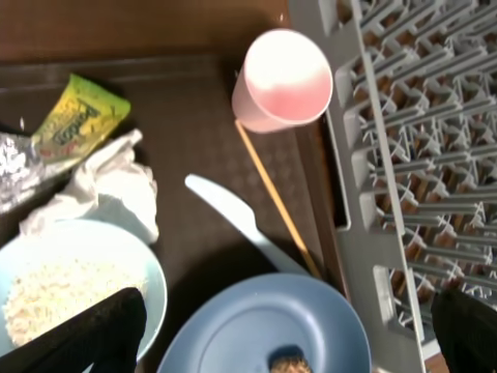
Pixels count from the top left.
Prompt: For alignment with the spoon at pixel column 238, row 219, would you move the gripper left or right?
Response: Left, judging by the image.

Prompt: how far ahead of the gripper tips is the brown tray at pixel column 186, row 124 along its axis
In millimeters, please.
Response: About 233 mm along the axis.

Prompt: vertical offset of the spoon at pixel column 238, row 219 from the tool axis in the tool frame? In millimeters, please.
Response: The up/down move of the end effector in its own frame that lines it up with the spoon at pixel column 238, row 219 is 96 mm down.

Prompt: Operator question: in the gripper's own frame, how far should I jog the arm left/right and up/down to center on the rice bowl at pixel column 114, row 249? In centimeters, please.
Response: You'd move 13.8 cm to the left and 8.7 cm down.

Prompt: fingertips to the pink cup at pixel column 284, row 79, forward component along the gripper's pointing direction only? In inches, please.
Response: 9.6 in or so.

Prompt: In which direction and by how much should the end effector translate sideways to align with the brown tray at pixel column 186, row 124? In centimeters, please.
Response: Probably 9.6 cm to the left.

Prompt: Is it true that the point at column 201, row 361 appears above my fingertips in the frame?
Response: No.

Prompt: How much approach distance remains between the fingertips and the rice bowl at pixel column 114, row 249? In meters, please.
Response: About 0.144 m.

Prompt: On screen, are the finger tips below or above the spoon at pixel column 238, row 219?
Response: The finger tips appear below the spoon at pixel column 238, row 219 in the image.

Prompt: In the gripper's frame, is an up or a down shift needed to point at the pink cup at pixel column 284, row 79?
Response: In the gripper's own frame, the vertical direction toward the pink cup at pixel column 284, row 79 is up.

